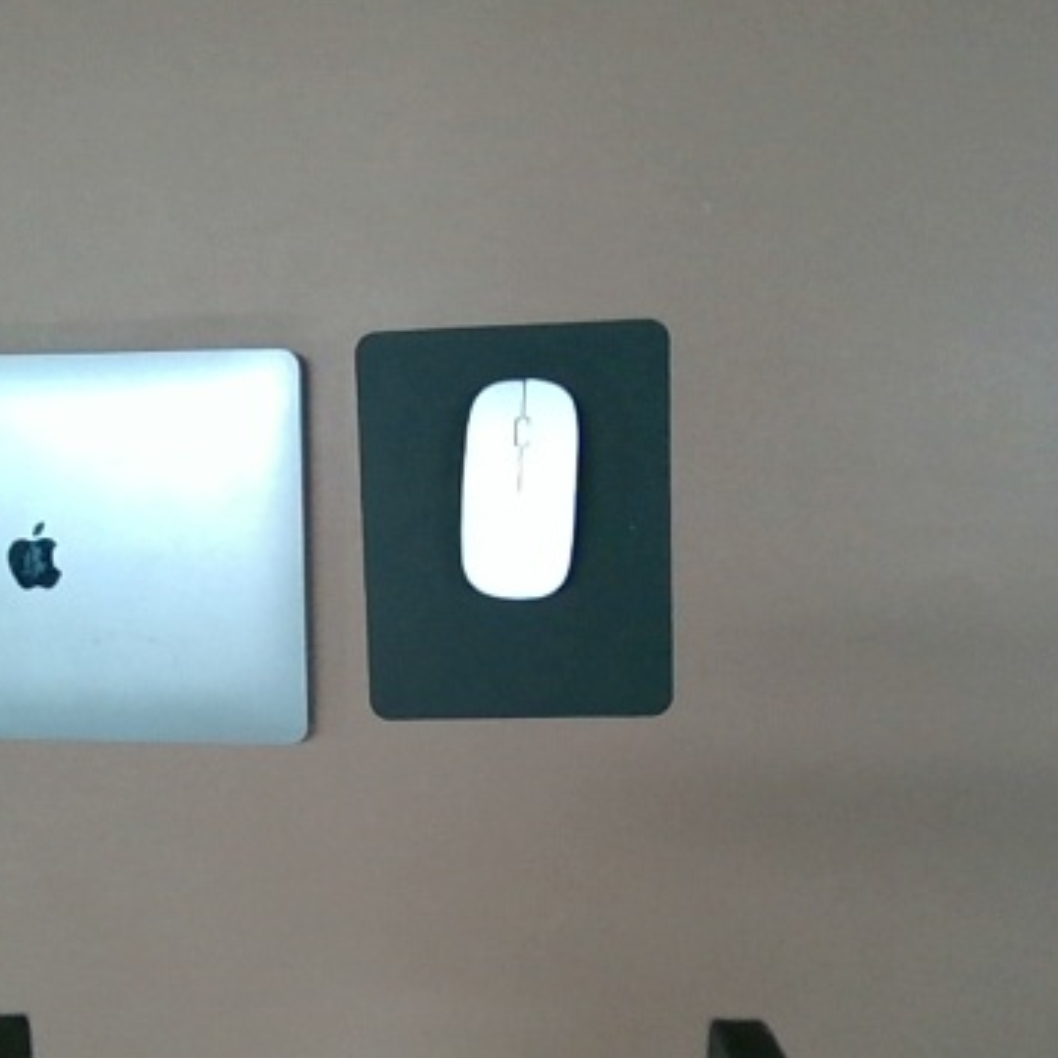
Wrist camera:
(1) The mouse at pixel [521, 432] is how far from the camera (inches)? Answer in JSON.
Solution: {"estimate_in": 23.3}
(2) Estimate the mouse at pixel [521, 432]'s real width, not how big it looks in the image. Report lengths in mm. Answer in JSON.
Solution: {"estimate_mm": 58}
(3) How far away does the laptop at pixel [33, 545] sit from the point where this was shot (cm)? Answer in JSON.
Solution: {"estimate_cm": 63.0}
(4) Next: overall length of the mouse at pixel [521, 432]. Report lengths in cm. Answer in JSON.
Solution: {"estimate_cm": 11.3}
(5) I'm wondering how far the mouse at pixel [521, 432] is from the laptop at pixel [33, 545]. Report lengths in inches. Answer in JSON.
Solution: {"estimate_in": 10.8}
